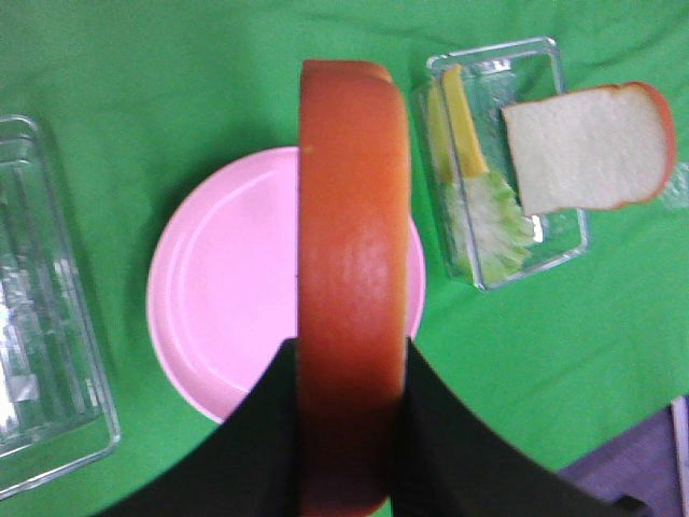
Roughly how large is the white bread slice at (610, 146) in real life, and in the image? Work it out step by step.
Actual size ≈ 13.1 cm
Opposite edges: (515, 165), (673, 134)
Size in pixels = √((673 − 515)² + (165 − 134)²) = 161 px
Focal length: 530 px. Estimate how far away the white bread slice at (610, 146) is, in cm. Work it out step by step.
Distance from the camera = focal length × actual size ÷ size in pixels = 530 × 13.1 ÷ 161 = 43.1 cm
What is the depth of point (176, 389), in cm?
36.9
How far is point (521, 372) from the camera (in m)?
0.520
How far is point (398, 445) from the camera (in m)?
0.094
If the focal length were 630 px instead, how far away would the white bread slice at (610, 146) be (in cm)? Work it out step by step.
Distance from the camera = focal length × actual size ÷ size in pixels = 630 × 13.1 ÷ 161 = 51.3 cm
